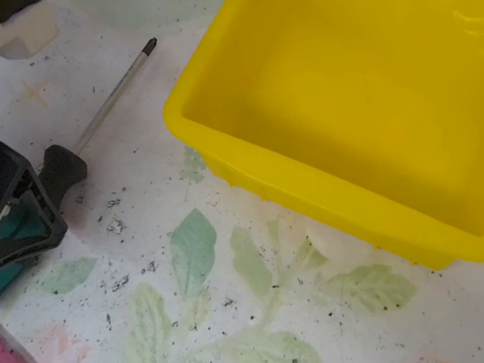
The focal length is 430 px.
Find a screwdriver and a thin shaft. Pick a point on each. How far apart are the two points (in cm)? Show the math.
Screwdriver: at (63, 169), depth ≈ 28.2 cm
Thin shaft: at (105, 108), depth ≈ 30.1 cm
Difference across the image ≈ 4.6 cm
Depth difference = 30.1 − 28.2 = 1.9 cm
Total distance = √(difference across the image² + depth difference²) = √(4.6² + 1.9²) = 5.0 cm
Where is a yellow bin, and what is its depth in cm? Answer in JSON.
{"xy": [357, 97], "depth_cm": 29.5}
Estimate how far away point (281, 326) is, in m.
0.258
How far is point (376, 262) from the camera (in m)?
0.265
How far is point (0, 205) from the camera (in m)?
0.207
